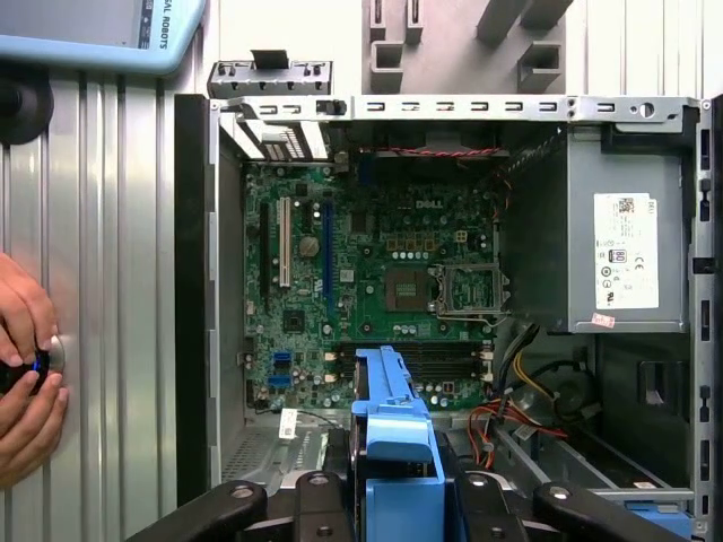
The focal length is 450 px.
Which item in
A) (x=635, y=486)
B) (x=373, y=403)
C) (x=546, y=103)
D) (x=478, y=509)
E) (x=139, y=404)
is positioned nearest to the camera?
(x=478, y=509)

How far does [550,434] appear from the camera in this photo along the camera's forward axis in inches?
15.70

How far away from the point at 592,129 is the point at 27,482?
612mm

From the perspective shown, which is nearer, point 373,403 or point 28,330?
point 373,403

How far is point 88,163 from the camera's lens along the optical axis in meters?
0.455

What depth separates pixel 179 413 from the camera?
11.10 inches

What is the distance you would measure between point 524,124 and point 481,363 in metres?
0.230

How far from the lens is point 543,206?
0.336 m

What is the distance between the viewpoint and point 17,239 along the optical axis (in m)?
0.454

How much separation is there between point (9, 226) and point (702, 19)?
0.748 m

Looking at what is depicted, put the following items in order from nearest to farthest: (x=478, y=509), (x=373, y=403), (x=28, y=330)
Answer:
(x=478, y=509) < (x=373, y=403) < (x=28, y=330)

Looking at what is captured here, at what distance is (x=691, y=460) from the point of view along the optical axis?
29.3cm

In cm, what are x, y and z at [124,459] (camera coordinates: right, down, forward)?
(-24.6, 19.0, 46.0)

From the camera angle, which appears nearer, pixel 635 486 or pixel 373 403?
pixel 373 403

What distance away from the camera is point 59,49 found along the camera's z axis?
42.3 cm

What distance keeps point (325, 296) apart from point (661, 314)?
0.899ft

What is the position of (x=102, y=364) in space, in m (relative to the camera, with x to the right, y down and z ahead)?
(-0.270, 0.091, 0.460)

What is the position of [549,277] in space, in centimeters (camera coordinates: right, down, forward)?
(13.8, 0.0, 32.7)

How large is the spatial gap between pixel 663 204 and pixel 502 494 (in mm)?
277

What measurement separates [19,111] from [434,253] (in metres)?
0.440

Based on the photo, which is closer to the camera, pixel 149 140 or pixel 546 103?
pixel 546 103

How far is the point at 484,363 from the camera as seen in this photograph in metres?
0.430

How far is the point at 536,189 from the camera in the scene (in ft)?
1.151
